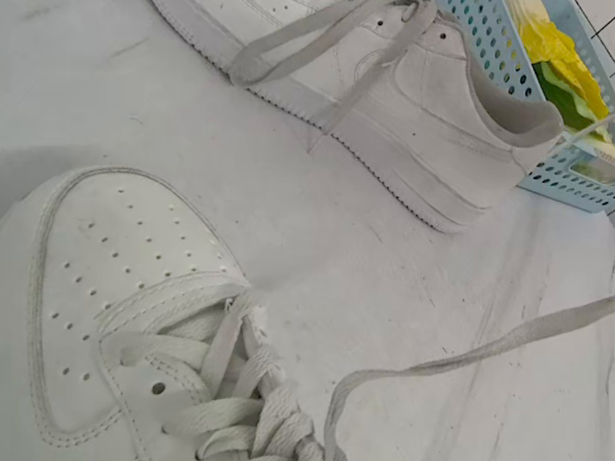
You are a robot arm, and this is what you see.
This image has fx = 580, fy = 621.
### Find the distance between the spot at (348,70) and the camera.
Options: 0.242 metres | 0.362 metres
0.362 metres

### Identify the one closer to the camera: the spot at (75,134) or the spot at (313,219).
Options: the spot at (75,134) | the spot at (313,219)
the spot at (75,134)

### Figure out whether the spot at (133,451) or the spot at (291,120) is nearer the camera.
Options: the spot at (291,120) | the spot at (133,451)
the spot at (133,451)

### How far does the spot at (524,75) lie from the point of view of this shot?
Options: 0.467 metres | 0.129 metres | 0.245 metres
0.467 metres

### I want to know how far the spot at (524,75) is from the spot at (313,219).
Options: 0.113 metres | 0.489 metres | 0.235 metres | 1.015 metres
0.235 metres

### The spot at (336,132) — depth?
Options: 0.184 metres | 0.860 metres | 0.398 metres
0.398 metres

